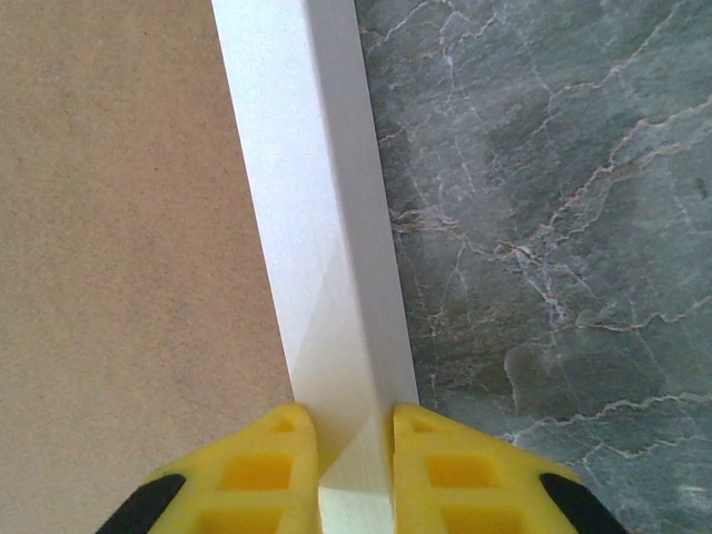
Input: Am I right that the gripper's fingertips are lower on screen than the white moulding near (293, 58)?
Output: Yes
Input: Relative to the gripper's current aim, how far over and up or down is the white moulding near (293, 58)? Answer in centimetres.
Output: Left by 1.2 cm, then up by 7.2 cm
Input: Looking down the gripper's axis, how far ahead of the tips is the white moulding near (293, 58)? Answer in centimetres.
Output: ~1.6 cm
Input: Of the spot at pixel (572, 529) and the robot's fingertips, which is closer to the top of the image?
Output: The robot's fingertips
